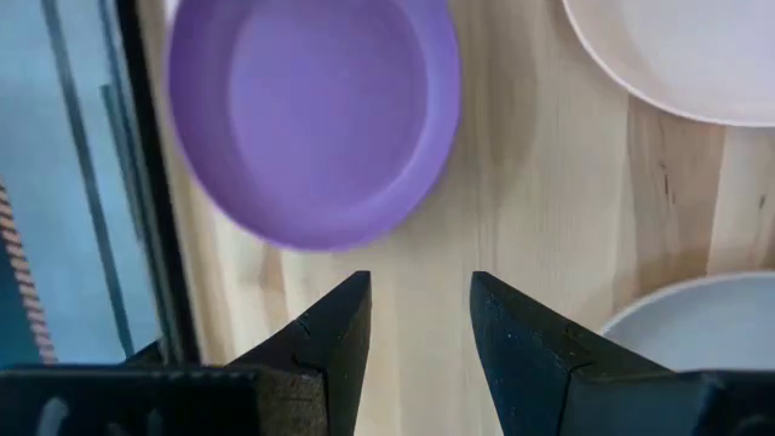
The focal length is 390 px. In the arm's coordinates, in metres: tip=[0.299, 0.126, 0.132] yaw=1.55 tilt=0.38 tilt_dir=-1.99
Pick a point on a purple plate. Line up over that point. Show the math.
Purple plate: pixel (313, 84)
Spot straight below the gripper: (488, 207)
Error right in the image ≈ -0.113 m
Error up in the image ≈ 0.077 m
Image right, in the arm's axes = (cos(yaw), sin(yaw)) = (cos(1.55), sin(1.55)) = (0.021, 1.000)
Image up, in the arm's axes = (-sin(yaw), cos(yaw)) = (-1.000, 0.021)
Move = error right * image right + error up * image up = -0.113 * (0.021, 1.000) + 0.077 * (-1.000, 0.021) = (-0.079, -0.111) m
Target = tip + move = (0.299, 0.126) + (-0.079, -0.111) = (0.220, 0.015) m
Distance to move = sqrt((-0.079)^2 + (-0.111)^2) = 0.136 m
Lined up before moving (within 0.02 m)? 0.136 >= 0.02, so no
